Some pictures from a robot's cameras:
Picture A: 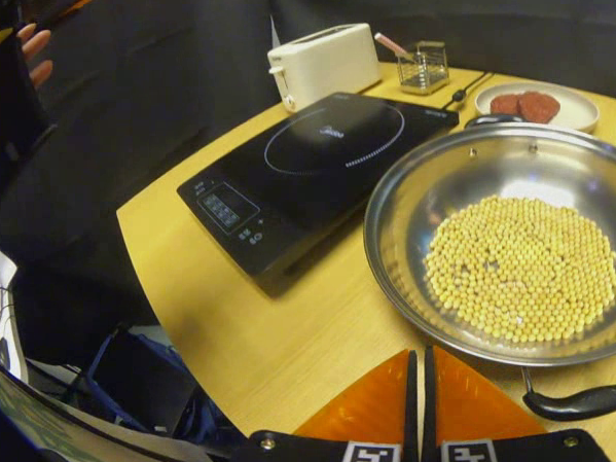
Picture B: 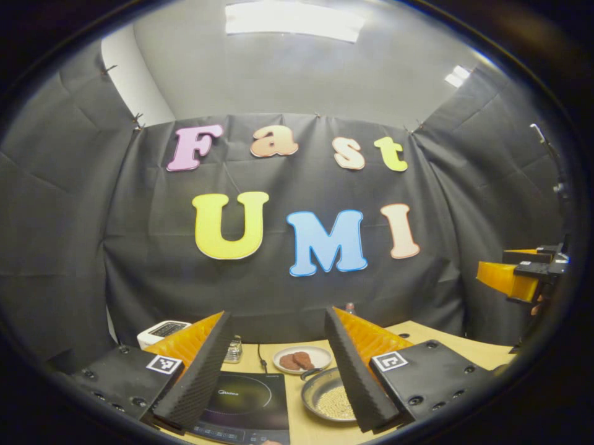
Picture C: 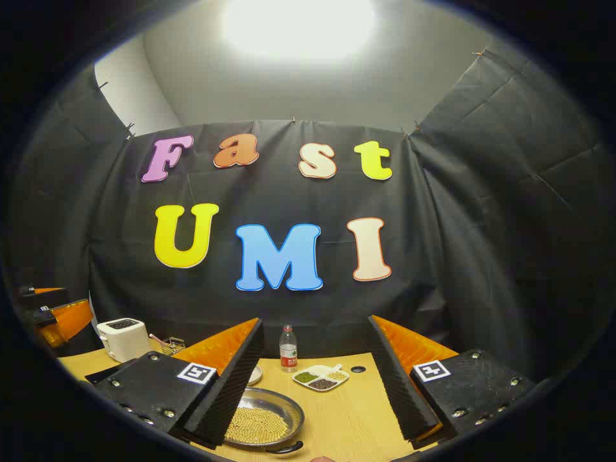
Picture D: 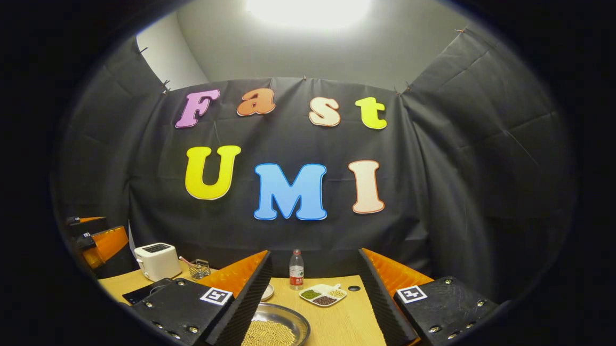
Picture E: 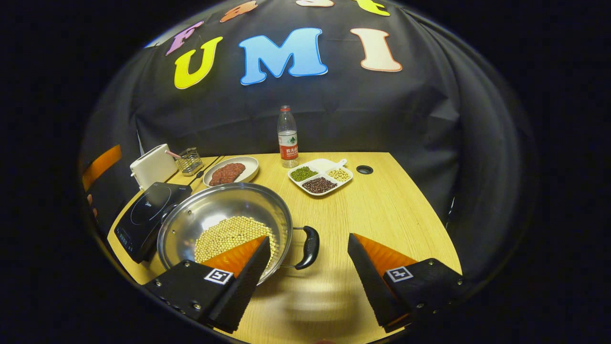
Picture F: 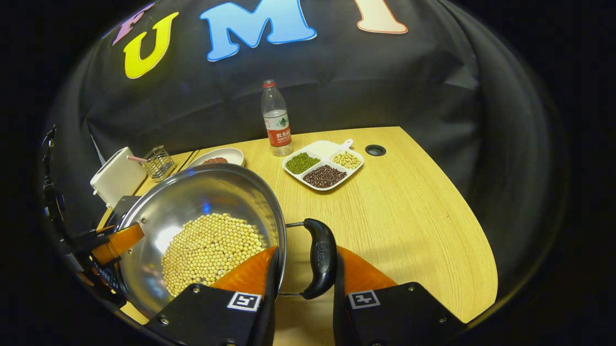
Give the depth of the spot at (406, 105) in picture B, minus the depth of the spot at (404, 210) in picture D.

1170 millimetres

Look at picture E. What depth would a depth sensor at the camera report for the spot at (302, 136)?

roughly 571 millimetres

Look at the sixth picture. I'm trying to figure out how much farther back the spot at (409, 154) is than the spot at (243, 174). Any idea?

roughly 201 millimetres

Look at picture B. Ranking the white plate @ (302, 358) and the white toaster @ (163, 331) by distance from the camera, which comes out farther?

the white plate

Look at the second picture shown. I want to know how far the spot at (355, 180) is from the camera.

roughly 1027 millimetres

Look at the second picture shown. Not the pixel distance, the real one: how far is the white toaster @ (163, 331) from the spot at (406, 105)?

roughly 3290 millimetres

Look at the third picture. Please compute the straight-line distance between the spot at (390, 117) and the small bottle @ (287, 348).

roughly 2787 millimetres

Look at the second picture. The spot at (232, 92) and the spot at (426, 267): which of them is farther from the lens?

the spot at (232, 92)

